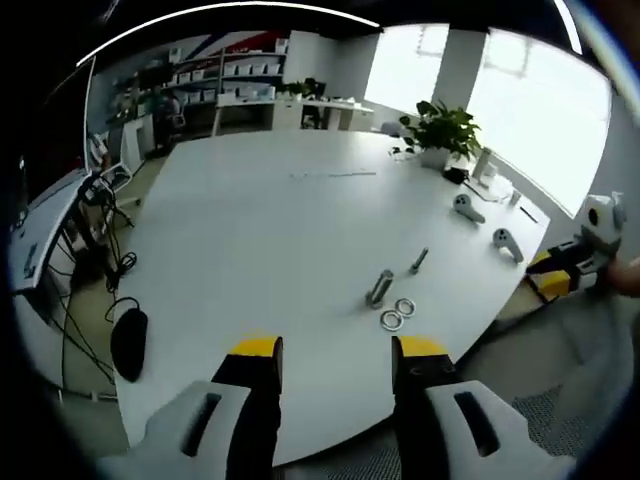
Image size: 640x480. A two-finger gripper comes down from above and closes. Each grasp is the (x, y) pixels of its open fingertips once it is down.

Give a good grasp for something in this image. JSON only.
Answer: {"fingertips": [[407, 260], [430, 262]]}

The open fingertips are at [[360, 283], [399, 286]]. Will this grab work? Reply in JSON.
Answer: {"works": true}

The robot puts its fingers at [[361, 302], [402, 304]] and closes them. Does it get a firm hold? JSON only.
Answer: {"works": false, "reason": "misses"}

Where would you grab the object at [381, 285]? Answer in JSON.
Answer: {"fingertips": [[376, 272], [386, 305]]}

